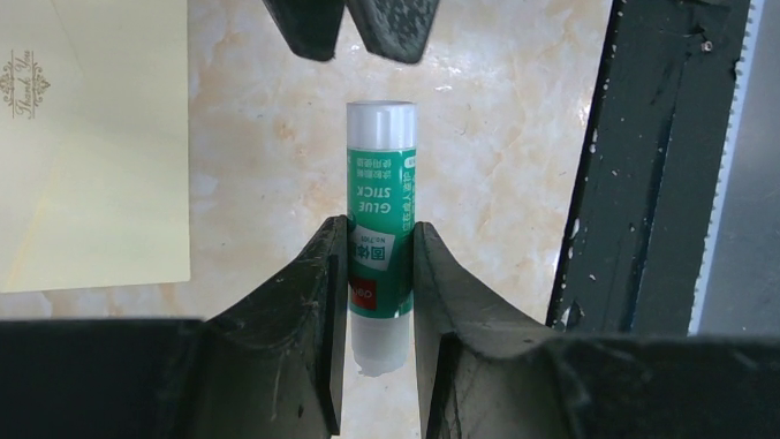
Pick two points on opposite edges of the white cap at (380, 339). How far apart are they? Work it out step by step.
Physical size ~ 1.6 cm
Opposite edges: (380, 318), (380, 373)
Size in pixels = 373 - 318 = 55 px
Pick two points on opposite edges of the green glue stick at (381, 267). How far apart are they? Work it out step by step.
Physical size ~ 7.4 cm
Opposite edges: (381, 101), (381, 373)
Size in pixels = 373 - 101 = 272 px
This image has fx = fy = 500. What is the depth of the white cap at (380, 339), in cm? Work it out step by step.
Depth = focal length * physical size / size in pixels = 500 * 1.6 / 55 = 14.5 cm
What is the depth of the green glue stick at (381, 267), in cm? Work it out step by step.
Depth = focal length * physical size / size in pixels = 500 * 7.4 / 272 = 13.6 cm
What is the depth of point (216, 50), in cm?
28.9
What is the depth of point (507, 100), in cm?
34.0
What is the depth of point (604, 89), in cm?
36.0
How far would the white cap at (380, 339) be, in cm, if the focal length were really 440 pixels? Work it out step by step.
Depth = focal length * physical size / size in pixels = 440 * 1.6 / 55 = 12.8 cm
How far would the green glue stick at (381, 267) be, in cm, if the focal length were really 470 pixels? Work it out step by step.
Depth = focal length * physical size / size in pixels = 470 * 7.4 / 272 = 12.8 cm
